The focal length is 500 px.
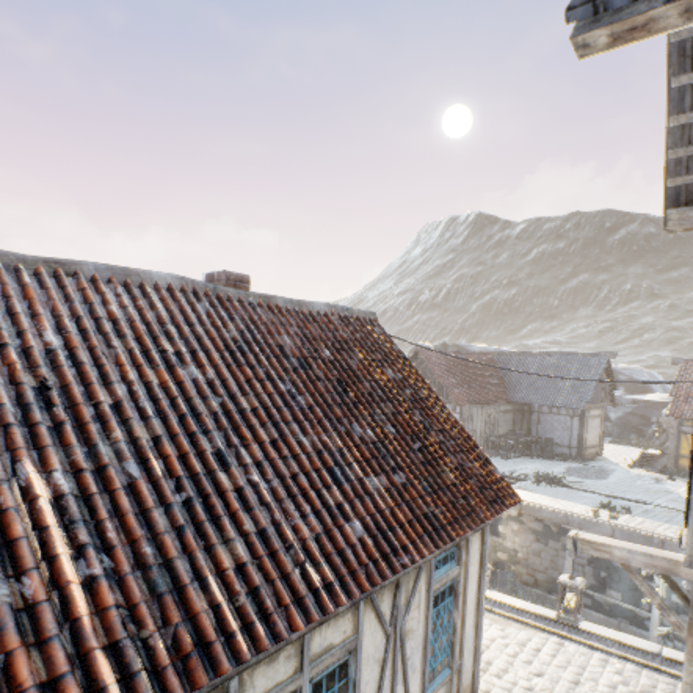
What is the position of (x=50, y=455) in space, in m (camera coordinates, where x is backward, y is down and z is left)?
(-3.54, 0.82, 2.18)

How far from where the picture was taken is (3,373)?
3.89 meters

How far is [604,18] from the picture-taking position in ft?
9.84

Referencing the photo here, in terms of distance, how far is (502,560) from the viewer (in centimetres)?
1872

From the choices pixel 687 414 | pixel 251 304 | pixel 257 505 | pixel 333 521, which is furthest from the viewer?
pixel 687 414

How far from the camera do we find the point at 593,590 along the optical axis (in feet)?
53.5

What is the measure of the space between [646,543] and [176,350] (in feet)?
53.4

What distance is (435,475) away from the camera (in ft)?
22.2

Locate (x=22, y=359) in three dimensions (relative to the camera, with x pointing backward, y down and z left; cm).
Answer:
(-411, 13, 272)

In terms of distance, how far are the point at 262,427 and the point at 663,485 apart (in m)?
23.9

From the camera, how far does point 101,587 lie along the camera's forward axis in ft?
10.00

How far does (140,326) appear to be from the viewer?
5.26 meters

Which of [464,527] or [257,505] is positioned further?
[464,527]

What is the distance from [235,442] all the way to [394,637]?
2.71m

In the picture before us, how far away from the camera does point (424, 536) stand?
5.58 metres

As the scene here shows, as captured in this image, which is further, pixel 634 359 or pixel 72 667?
pixel 634 359

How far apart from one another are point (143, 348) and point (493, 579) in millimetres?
17491

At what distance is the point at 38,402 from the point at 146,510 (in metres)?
1.24

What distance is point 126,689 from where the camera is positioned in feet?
8.97

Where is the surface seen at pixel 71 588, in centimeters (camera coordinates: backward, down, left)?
(-293, 153, 173)

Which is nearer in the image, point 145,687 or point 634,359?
point 145,687

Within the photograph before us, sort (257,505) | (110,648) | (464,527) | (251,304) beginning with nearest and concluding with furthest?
(110,648) → (257,505) → (464,527) → (251,304)

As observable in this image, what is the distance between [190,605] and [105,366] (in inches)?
91.8
